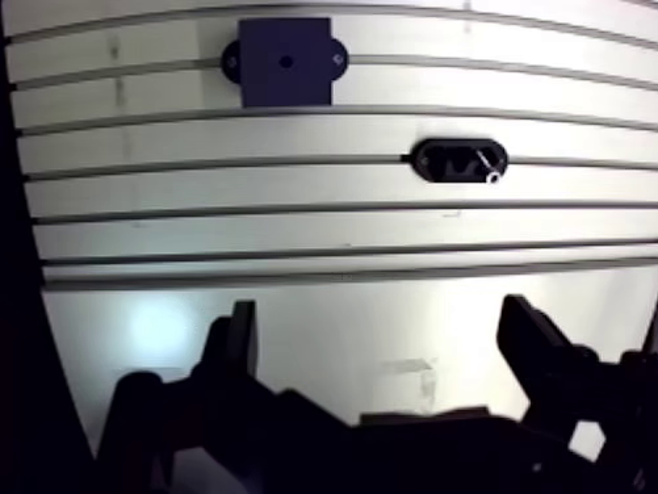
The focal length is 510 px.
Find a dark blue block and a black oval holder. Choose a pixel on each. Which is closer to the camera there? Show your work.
Dark blue block: at (284, 61), depth ~ 38.8 cm
Black oval holder: at (461, 159), depth ~ 47.9 cm
Depths: 38.8 < 47.9
Closer: dark blue block
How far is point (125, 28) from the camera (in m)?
0.43
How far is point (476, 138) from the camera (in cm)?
48.8
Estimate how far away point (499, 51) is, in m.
0.45
